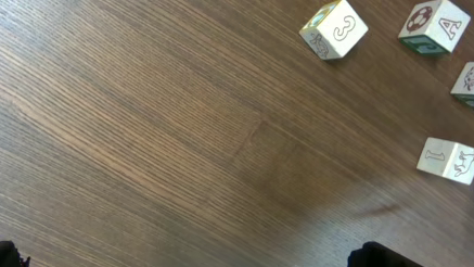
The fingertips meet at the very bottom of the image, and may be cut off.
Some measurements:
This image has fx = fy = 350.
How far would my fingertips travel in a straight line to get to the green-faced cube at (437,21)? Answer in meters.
0.282 meters
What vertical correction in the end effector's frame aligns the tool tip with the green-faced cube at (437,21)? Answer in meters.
up: 0.034 meters
